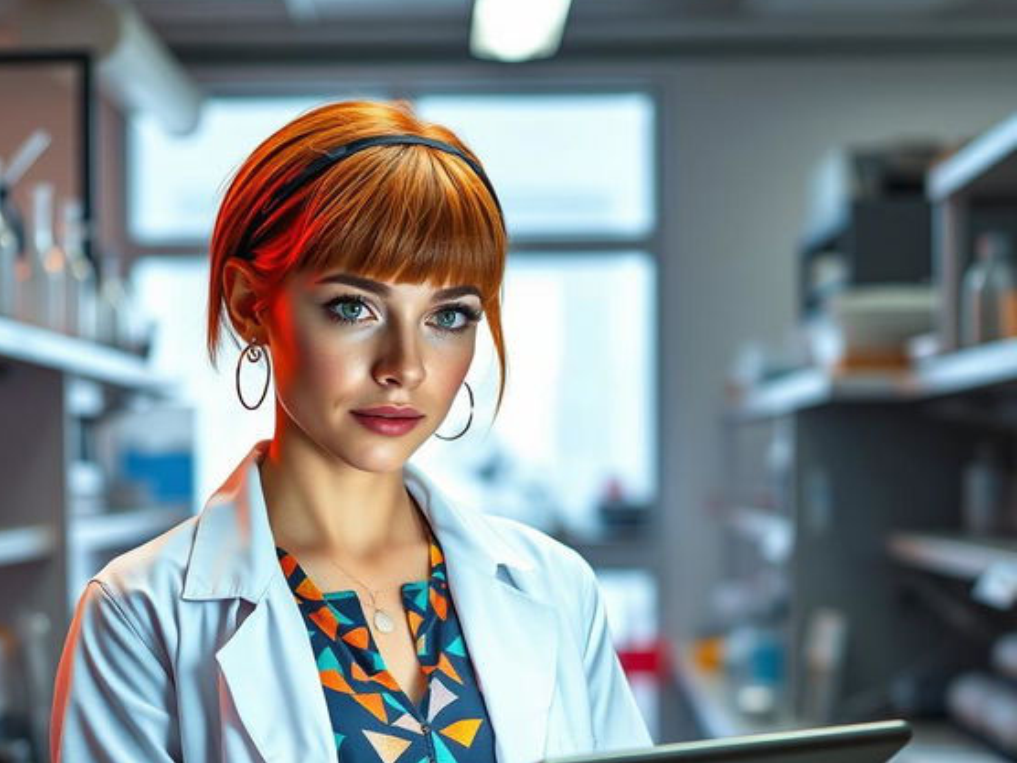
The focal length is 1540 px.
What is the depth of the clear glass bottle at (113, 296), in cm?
386.3
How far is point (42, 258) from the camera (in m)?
3.15
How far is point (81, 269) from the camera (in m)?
3.47
